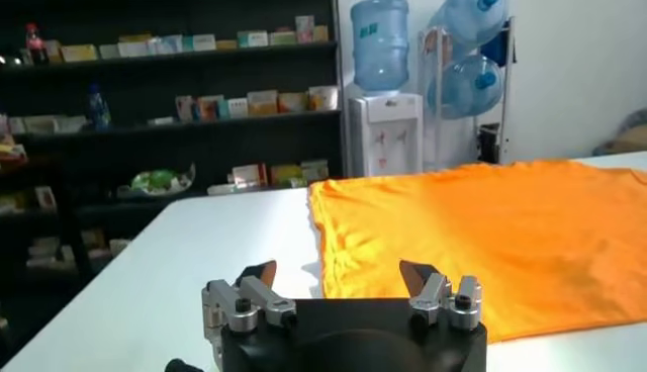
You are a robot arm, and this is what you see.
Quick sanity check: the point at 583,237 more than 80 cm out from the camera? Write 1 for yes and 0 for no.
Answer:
0
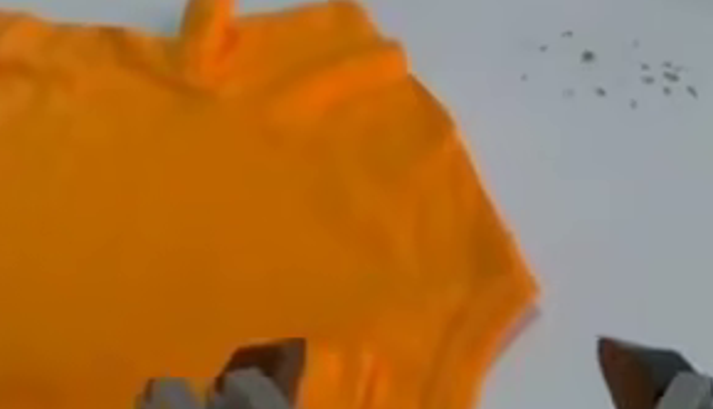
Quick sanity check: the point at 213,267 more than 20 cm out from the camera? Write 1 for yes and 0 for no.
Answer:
1
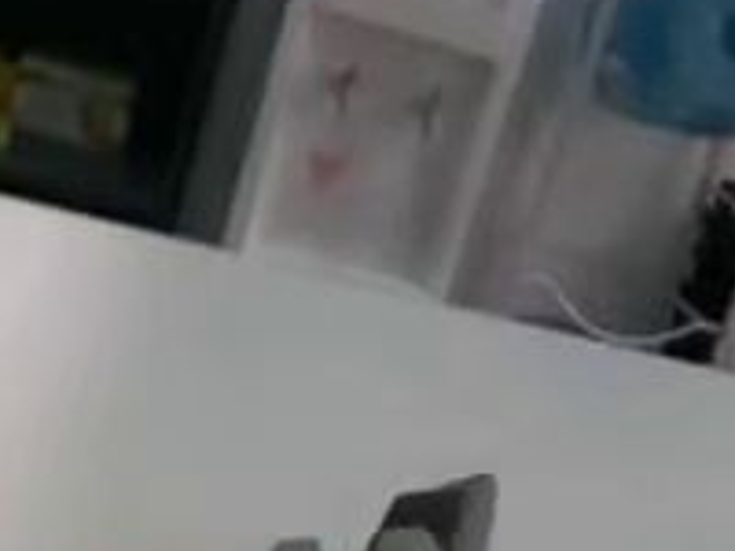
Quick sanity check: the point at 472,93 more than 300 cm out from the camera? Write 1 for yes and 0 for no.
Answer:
0
